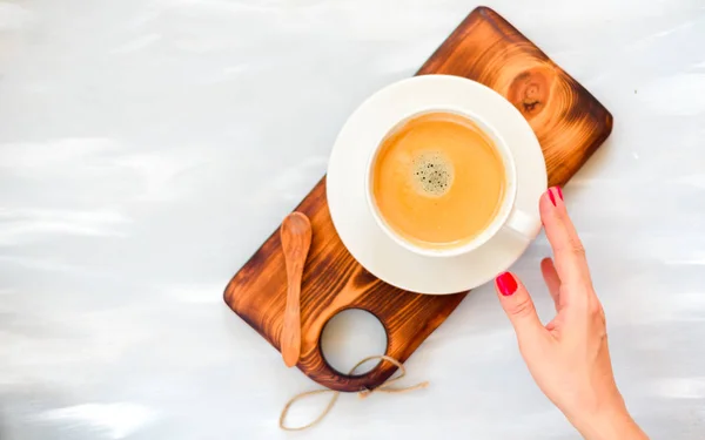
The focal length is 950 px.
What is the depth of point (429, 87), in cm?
64.8
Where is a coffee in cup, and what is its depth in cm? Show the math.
Position in the image: (437, 180)
Opposite edges: (425, 113), (450, 248)
Size in the image = sqrt((450 - 425)**2 + (248 - 113)**2) = 137 px
Actual size ~ 9.3 cm
Depth = focal length * actual size / size in the image = 950 * 9.3 / 137 = 64.5 cm
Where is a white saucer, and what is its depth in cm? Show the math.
Position in the image: (355, 183)
Opposite edges: (397, 286), (461, 78)
Size in the image = sqrt((461 - 397)**2 + (286 - 78)**2) = 218 px
Actual size ~ 15.0 cm
Depth = focal length * actual size / size in the image = 950 * 15.0 / 218 = 65.4 cm
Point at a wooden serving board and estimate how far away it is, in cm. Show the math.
Position in the image: (348, 278)
Opposite edges: (277, 349), (552, 63)
Size in the image = sqrt((552 - 277)**2 + (349 - 63)**2) = 397 px
Actual size ~ 28.6 cm
Depth = focal length * actual size / size in the image = 950 * 28.6 / 397 = 68.4 cm
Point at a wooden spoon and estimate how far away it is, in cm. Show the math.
Position in the image: (294, 273)
Opposite edges: (290, 366), (297, 212)
Size in the image = sqrt((297 - 290)**2 + (366 - 212)**2) = 154 px
Actual size ~ 11.0 cm
Depth = focal length * actual size / size in the image = 950 * 11.0 / 154 = 67.9 cm
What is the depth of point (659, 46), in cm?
72.0
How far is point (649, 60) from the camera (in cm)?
72.0
